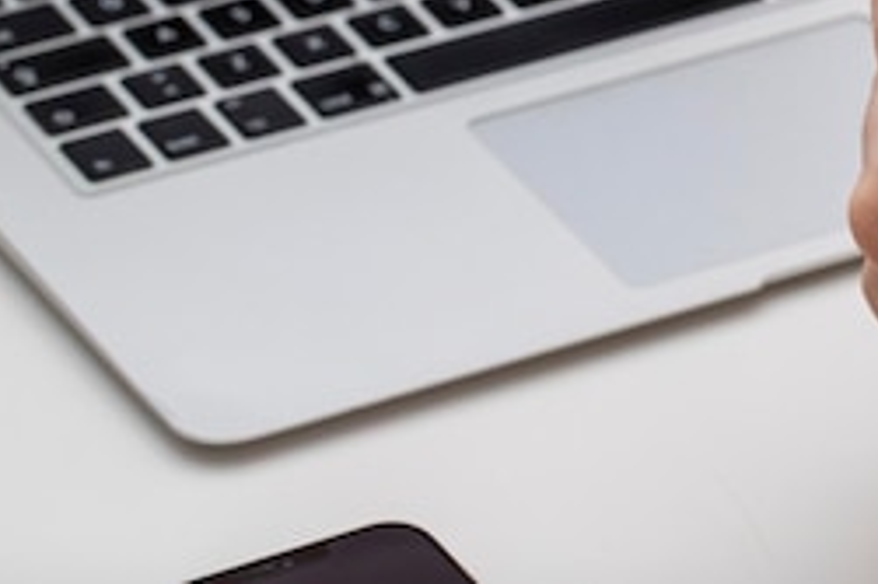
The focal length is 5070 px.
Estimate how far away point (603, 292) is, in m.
1.152
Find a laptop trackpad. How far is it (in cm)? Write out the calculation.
Pixel: (701, 155)
Endpoints: (533, 190), (858, 117)
Apparent size = sqrt((858 - 533)**2 + (190 - 117)**2) = 333 px
Actual size ~ 7.9 cm
Depth = focal length * actual size / apparent size = 5070 * 7.9 / 333 = 120.3 cm
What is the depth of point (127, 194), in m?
1.173
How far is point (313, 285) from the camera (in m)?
1.150
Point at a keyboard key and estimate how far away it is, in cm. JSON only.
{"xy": [571, 29], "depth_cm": 123.1}
